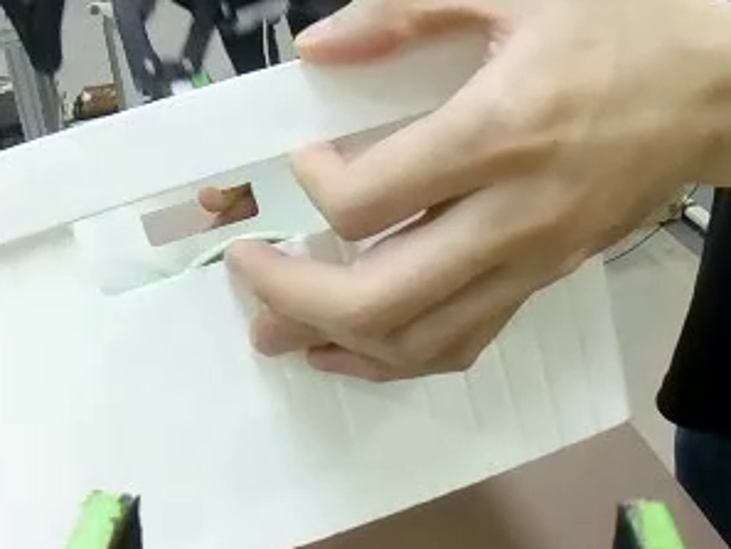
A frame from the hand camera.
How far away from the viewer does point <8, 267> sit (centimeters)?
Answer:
27.6 centimeters
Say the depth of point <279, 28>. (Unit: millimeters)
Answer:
474 millimeters
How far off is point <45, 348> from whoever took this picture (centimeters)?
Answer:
28.4 centimeters
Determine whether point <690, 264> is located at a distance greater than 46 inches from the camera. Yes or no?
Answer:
yes
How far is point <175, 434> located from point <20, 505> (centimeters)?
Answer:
6.3 centimeters
